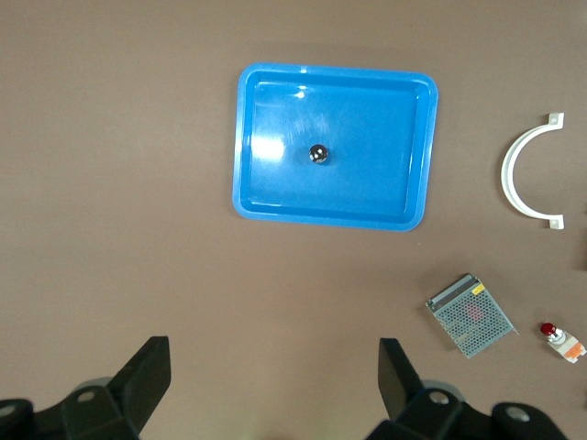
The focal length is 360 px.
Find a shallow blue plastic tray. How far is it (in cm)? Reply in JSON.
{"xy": [371, 118], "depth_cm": 62.3}
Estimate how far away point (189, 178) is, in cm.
65.2
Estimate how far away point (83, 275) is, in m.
0.687
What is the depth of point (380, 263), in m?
0.659
